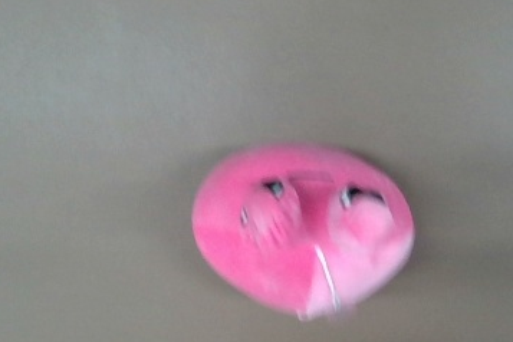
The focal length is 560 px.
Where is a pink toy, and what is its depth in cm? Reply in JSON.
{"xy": [301, 224], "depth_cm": 41.2}
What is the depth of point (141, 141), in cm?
55.1
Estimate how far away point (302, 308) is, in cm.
46.4
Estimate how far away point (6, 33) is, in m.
0.535
